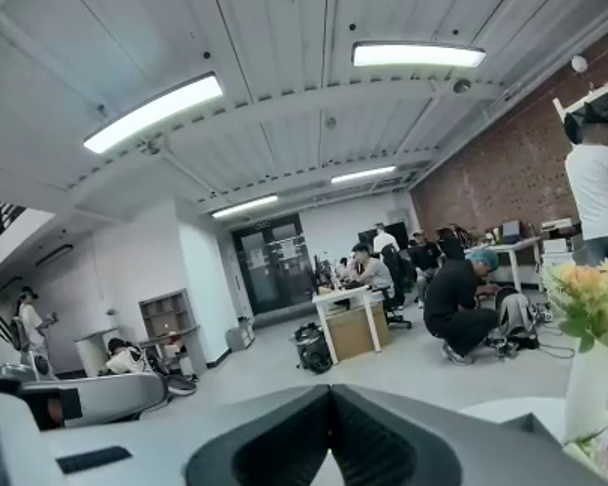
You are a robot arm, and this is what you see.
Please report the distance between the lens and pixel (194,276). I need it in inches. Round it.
Approximately 138 in.
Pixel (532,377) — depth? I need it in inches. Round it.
34 in or so.
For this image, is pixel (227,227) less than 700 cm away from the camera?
yes
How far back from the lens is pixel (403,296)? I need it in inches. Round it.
It's about 104 in away.
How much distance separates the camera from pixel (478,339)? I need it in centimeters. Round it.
The depth is 129 cm.
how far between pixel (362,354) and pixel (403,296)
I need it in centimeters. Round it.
They're about 94 cm apart.
